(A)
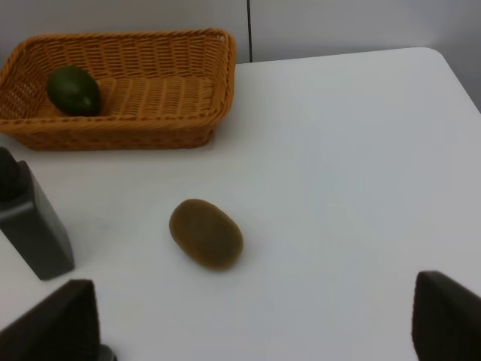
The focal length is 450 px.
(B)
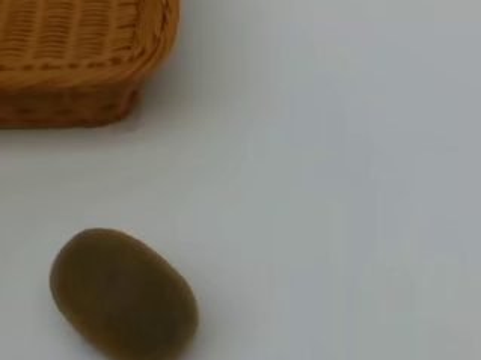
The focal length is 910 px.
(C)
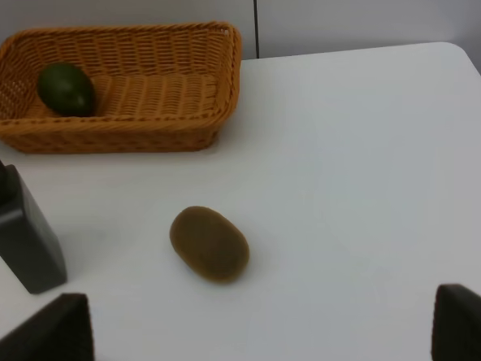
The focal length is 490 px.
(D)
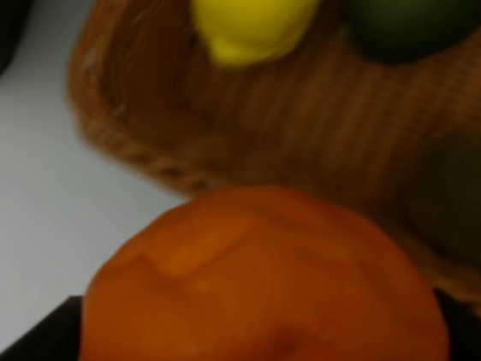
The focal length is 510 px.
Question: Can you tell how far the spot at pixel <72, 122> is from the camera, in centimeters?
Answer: 28.5

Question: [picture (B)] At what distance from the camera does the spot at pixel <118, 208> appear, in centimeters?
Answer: 51.5

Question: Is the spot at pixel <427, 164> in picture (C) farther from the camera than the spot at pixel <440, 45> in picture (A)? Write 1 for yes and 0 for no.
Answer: 0

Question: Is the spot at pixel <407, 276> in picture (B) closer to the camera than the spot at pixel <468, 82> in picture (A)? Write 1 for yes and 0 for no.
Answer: 1

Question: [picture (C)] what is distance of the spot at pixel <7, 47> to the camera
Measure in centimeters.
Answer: 61.8

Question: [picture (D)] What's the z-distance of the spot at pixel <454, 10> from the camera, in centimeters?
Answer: 25.2

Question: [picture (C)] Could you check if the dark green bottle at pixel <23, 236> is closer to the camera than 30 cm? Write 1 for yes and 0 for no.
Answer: 0

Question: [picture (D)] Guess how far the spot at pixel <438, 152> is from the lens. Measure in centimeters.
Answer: 27.7

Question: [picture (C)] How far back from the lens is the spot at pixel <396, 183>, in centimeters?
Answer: 51.0

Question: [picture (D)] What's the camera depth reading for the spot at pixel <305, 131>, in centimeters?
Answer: 28.7

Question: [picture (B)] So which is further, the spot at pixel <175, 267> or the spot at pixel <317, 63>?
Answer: spot at pixel <317, 63>

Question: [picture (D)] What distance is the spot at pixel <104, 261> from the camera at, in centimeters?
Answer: 28.1

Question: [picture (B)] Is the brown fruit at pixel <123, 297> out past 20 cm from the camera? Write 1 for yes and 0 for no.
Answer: 1

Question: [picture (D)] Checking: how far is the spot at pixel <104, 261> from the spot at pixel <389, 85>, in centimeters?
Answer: 18.4

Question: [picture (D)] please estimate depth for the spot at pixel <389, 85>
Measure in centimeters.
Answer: 28.9

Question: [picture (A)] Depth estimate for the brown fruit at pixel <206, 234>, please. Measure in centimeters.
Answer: 42.5

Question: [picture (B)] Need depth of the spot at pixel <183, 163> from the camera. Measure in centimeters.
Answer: 54.0

